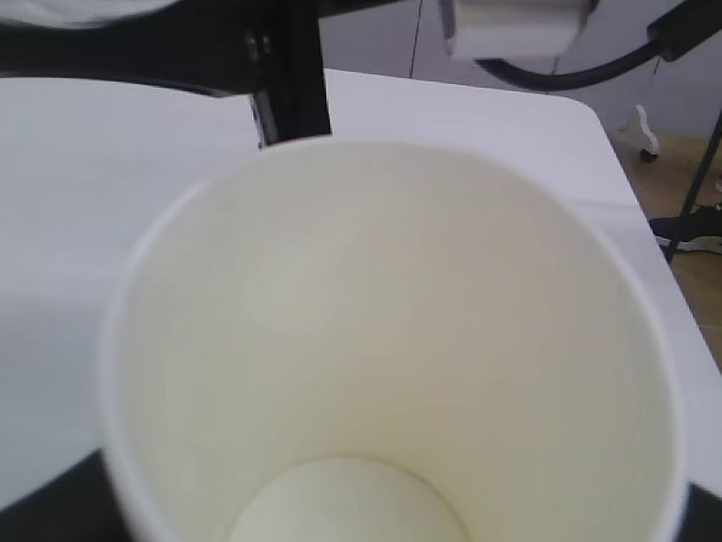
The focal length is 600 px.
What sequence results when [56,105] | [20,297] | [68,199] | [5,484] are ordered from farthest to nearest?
1. [56,105]
2. [68,199]
3. [20,297]
4. [5,484]

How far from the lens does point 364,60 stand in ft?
5.995

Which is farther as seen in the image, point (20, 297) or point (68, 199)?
point (68, 199)

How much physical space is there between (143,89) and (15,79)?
98mm

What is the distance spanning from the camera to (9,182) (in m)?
0.362

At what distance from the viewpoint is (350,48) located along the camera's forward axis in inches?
71.15

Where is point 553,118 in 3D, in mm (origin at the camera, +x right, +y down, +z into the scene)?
(157, -124, 489)

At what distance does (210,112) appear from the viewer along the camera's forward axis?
1.477ft

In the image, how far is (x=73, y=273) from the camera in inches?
12.07

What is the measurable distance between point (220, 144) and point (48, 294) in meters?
0.167

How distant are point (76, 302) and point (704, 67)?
7.884 feet

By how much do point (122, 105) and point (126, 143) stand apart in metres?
0.059

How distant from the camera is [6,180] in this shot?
36.3 cm

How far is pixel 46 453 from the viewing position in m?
0.230

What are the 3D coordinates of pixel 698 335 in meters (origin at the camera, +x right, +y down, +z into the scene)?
(0.170, 0.032, 0.308)

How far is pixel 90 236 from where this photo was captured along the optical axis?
1.080 feet

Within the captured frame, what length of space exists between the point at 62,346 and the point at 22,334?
2.1cm

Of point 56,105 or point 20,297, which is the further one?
point 56,105

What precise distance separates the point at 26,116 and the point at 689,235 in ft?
6.033

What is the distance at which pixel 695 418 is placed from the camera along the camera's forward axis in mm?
268

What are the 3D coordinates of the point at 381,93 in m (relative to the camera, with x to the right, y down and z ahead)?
(0.017, -0.150, 0.500)

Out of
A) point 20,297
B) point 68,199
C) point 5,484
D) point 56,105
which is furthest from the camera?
point 56,105

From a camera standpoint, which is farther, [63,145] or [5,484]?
[63,145]
